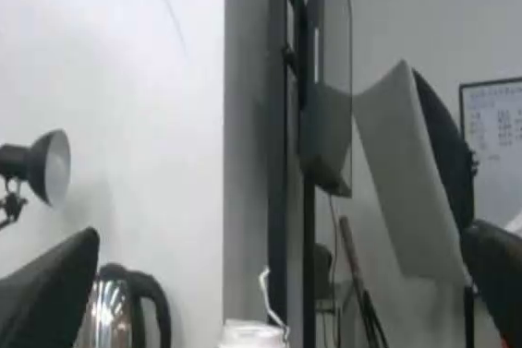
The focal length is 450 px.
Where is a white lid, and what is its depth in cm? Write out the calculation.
Position in the image: (248, 340)
Edges: (221, 339), (287, 345)
Size in the image = √((287 − 221)² + (345 − 339)²) = 66 px
Real size ≈ 8.3 cm
Distance = focal length × real size ÷ size in the image = 450 × 8.3 ÷ 66 = 56.6 cm
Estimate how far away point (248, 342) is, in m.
0.54
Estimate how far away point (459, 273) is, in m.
1.76
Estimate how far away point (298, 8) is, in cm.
114.6
